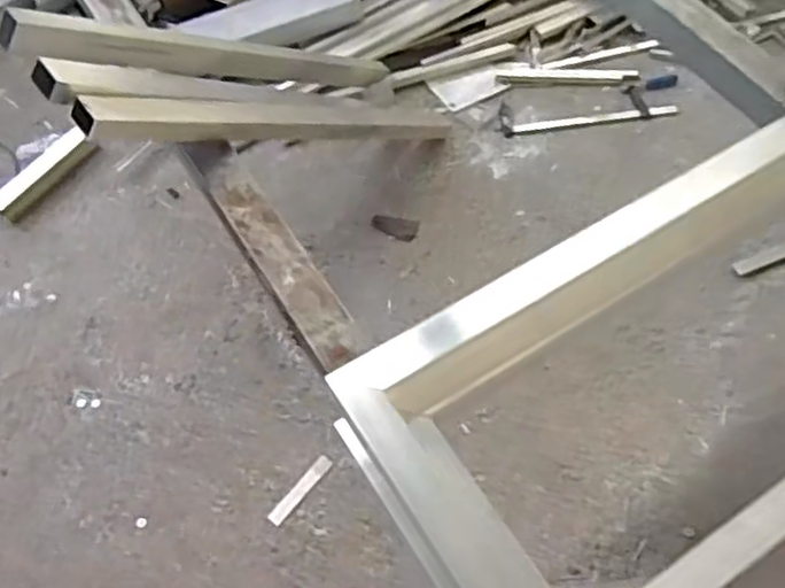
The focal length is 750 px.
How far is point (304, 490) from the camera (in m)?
1.438
